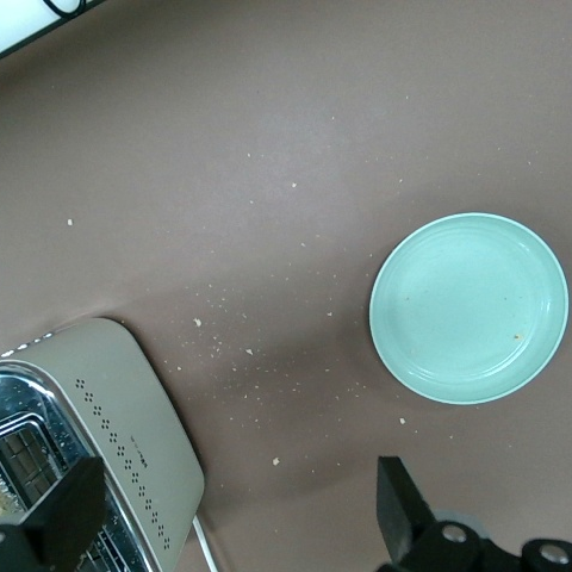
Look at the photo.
Operator: Is the pale green plate at (467,310) narrower than 10 centimetres or not?
Robot: No
Operator: If the pale green plate at (467,310) marks the destination, how far should the toaster at (75,393) travel left/right, up/down and forward/back as the camera sees it? Answer in centimetres. Count right and up and forward as positive.
Robot: [+35.9, +6.0, +12.3]
